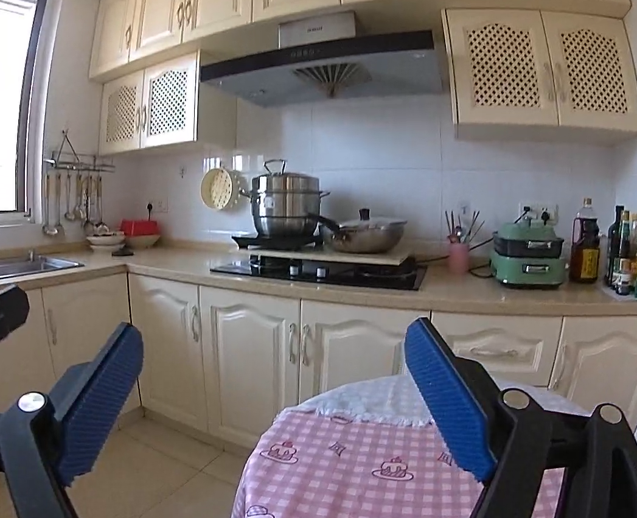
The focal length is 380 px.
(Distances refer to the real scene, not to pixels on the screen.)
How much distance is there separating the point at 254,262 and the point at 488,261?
971 millimetres

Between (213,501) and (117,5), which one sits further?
(117,5)

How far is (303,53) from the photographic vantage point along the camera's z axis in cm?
115.3

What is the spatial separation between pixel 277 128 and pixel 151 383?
4.460ft

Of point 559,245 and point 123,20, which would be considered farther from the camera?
point 123,20

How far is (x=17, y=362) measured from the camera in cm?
97.4

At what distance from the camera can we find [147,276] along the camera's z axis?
1441 mm

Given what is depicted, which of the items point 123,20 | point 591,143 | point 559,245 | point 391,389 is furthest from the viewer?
point 123,20

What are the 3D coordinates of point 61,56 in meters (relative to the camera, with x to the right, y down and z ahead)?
(-1.391, -1.091, 1.479)

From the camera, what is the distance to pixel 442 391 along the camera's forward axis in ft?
0.350

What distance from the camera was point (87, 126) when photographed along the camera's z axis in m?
1.747

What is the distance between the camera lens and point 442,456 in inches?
18.63

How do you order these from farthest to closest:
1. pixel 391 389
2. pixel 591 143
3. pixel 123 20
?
pixel 123 20 > pixel 591 143 > pixel 391 389

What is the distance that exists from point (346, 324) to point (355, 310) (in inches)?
2.22

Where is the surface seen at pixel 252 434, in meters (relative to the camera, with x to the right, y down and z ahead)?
(-0.241, 0.698, 1.352)

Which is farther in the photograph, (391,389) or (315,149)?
(315,149)

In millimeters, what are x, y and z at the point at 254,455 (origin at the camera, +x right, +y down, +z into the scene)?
(-83, 284, 482)

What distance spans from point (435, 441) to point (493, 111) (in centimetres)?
106.7

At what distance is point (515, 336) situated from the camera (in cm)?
96.3

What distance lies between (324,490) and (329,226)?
0.893 m

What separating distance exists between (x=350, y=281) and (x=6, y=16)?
7.381 feet

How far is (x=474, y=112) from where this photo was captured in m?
1.148

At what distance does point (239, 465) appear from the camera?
1351mm
